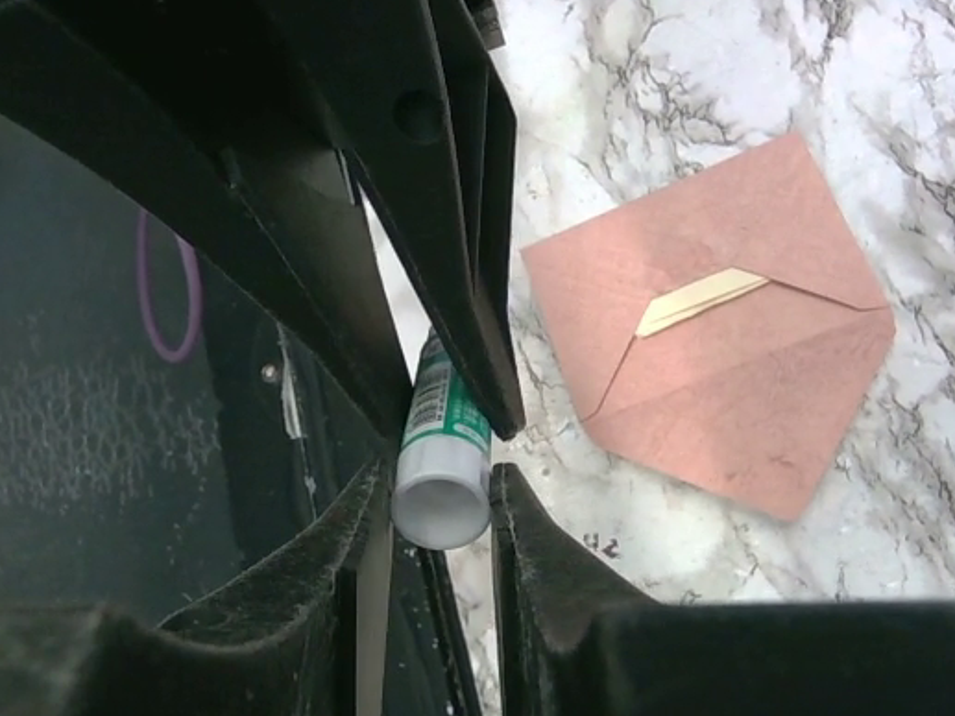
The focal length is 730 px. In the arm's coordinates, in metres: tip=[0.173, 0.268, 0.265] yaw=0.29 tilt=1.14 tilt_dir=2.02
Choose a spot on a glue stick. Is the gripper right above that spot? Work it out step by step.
Glue stick: pixel (442, 478)
Going straight down, the gripper lands at: (636, 527)
Error right in the picture: about 0.004 m
Error up in the picture: about -0.001 m
Picture right, in the arm's axes = (cos(yaw), sin(yaw)) = (cos(0.29), sin(0.29)) = (0.958, 0.286)
Picture up, in the arm's axes = (-sin(yaw), cos(yaw)) = (-0.286, 0.958)
Move = error right * picture right + error up * picture up = 0.004 * (0.958, 0.286) + (-0.001) * (-0.286, 0.958) = (0.004, 0.000) m
Goal = tip + move = (0.173, 0.268) + (0.004, 0.000) = (0.177, 0.268) m
Length of the move = sqrt(0.004^2 + 0.000^2) = 0.004 m
Lined up (within 0.02 m)? 0.004 < 0.02, so yes
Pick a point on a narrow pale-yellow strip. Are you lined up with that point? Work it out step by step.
Narrow pale-yellow strip: pixel (728, 285)
Going straight down, the gripper lands at: (636, 527)
Error right in the picture: about 0.058 m
Error up in the picture: about 0.125 m
Picture right, in the arm's axes = (cos(yaw), sin(yaw)) = (cos(0.29), sin(0.29)) = (0.958, 0.286)
Picture up, in the arm's axes = (-sin(yaw), cos(yaw)) = (-0.286, 0.958)
Move = error right * picture right + error up * picture up = 0.058 * (0.958, 0.286) + 0.125 * (-0.286, 0.958) = (0.020, 0.136) m
Goal = tip + move = (0.173, 0.268) + (0.020, 0.136) = (0.193, 0.404) m
Length of the move = sqrt(0.020^2 + 0.136^2) = 0.137 m
Lined up (within 0.02 m)? 0.137 >= 0.02, so no
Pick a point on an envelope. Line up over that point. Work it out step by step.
Envelope: pixel (737, 397)
Going straight down, the gripper lands at: (636, 527)
Error right in the picture: about 0.056 m
Error up in the picture: about 0.063 m
Picture right, in the arm's axes = (cos(yaw), sin(yaw)) = (cos(0.29), sin(0.29)) = (0.958, 0.286)
Picture up, in the arm's axes = (-sin(yaw), cos(yaw)) = (-0.286, 0.958)
Move = error right * picture right + error up * picture up = 0.056 * (0.958, 0.286) + 0.063 * (-0.286, 0.958) = (0.036, 0.076) m
Goal = tip + move = (0.173, 0.268) + (0.036, 0.076) = (0.209, 0.344) m
Length of the move = sqrt(0.036^2 + 0.076^2) = 0.084 m
Lined up to begin with (within 0.02 m)? 0.084 >= 0.02, so no
